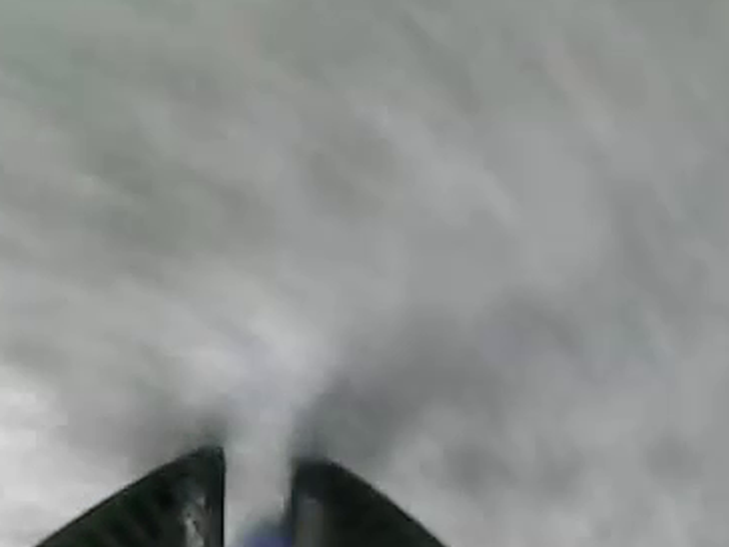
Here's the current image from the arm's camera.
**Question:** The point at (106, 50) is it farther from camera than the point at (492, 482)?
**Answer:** no

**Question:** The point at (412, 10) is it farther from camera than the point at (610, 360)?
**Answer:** no

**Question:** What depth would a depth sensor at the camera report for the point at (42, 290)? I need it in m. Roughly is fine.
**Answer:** approximately 0.11 m

